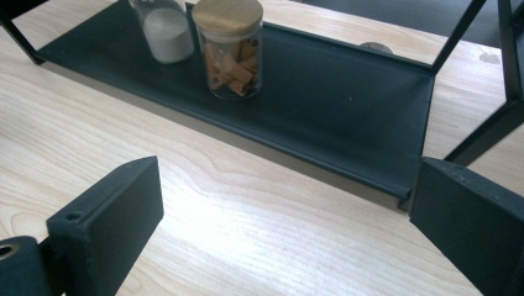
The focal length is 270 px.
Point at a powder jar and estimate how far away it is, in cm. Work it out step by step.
Pixel: (162, 28)
Opposite edges: (143, 33), (188, 23)
Size in the image = sqrt((188 - 143)^2 + (33 - 23)^2) = 46 px
Physical size: about 5.4 cm
Depth = focal length * physical size / size in the image = 270 * 5.4 / 46 = 31.7 cm
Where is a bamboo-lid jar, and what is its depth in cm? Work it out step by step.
Pixel: (231, 47)
Opposite edges: (202, 49), (261, 49)
Size in the image = 261 - 202 = 59 px
Physical size: about 5.9 cm
Depth = focal length * physical size / size in the image = 270 * 5.9 / 59 = 27.0 cm
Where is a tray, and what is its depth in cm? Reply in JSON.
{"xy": [345, 111], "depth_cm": 29.6}
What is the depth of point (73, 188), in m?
0.258
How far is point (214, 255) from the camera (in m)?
0.221
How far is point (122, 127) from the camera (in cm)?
30.0
